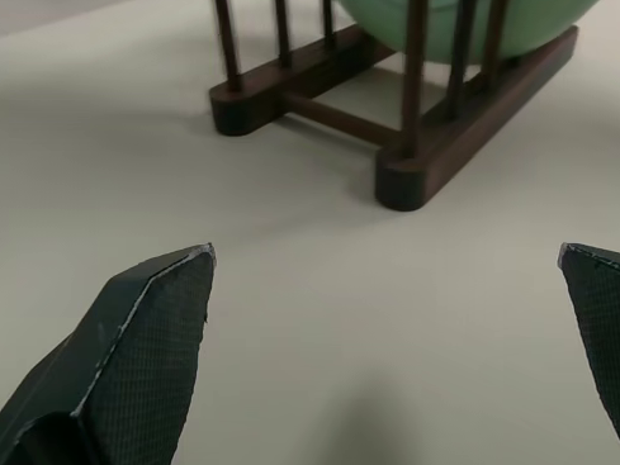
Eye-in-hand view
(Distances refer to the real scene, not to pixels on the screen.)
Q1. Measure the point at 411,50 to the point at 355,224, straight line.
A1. About 7.0 cm apart.

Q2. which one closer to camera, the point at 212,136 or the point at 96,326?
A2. the point at 96,326

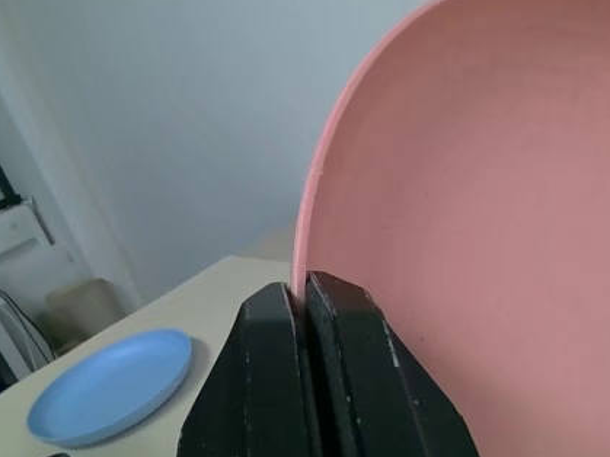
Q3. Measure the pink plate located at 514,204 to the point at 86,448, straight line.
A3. About 52.6 cm apart.

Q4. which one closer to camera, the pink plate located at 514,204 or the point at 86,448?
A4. the pink plate located at 514,204

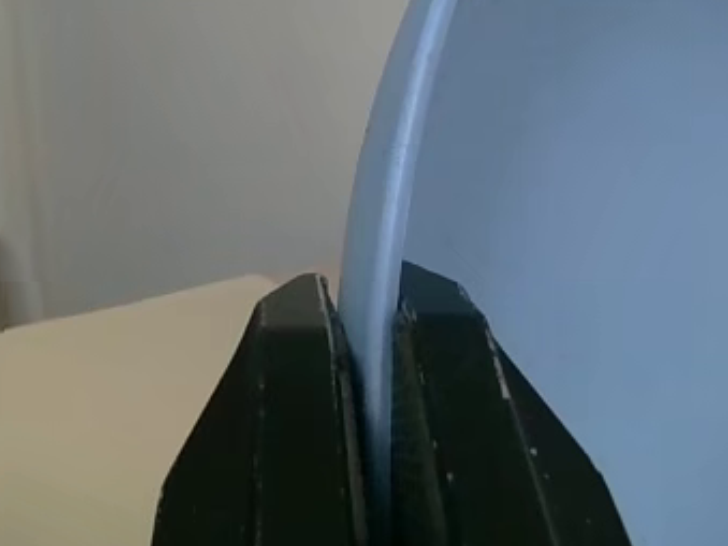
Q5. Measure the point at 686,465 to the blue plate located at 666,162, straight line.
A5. About 5.2 cm apart.

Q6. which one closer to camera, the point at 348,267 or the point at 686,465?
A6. the point at 348,267

